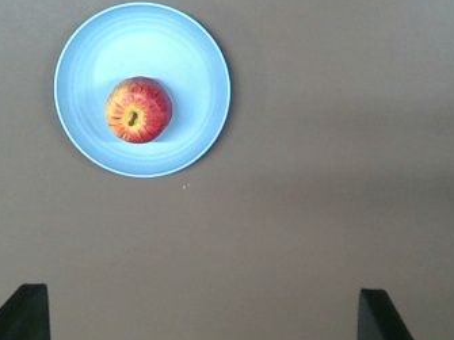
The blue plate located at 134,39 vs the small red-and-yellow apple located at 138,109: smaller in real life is the small red-and-yellow apple.
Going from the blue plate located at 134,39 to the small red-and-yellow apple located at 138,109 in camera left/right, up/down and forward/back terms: 0.013 metres to the right, 0.081 metres down and 0.044 metres back.
